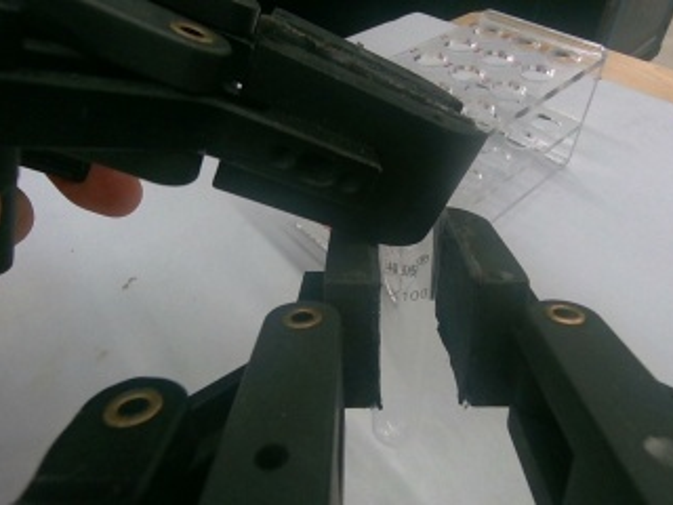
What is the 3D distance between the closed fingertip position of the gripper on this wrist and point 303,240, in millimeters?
143

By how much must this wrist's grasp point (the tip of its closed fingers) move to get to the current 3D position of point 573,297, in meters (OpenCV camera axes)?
(0.094, 0.015, 0.096)

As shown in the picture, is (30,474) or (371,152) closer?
(371,152)

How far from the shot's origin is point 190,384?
19.6 cm

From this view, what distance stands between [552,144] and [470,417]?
0.579ft

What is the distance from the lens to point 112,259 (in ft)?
0.82

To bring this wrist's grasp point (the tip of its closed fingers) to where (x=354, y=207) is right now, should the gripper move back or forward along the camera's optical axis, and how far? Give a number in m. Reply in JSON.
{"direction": "back", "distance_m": 0.018}

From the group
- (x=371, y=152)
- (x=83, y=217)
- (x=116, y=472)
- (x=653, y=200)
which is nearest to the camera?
(x=116, y=472)

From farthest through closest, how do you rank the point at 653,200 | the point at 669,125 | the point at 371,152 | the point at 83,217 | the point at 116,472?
the point at 669,125 > the point at 83,217 > the point at 653,200 > the point at 371,152 > the point at 116,472

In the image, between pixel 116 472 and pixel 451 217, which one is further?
pixel 451 217

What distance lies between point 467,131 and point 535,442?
5.8 centimetres

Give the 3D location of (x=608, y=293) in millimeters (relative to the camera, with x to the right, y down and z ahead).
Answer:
(130, 20, 208)

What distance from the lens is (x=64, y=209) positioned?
0.923 feet

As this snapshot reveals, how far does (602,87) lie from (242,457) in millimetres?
390

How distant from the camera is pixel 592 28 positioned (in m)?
1.23

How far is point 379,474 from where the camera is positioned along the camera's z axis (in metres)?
0.16

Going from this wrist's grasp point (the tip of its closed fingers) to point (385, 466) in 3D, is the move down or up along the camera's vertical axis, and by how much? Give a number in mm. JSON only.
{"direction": "down", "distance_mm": 71}

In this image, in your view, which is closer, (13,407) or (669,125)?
(13,407)

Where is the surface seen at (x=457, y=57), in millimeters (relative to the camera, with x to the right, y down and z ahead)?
(63, -102, 233)

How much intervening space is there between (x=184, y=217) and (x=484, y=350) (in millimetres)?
224

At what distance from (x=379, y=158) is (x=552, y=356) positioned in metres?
0.05

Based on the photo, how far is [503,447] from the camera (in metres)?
0.17

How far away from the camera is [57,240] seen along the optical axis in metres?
0.26

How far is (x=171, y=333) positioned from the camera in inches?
8.45

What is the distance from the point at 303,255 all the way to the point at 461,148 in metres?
0.16

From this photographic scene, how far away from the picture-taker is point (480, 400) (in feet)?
0.27

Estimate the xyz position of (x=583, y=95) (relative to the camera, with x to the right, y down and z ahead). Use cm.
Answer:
(18.7, -11.9, 33.0)
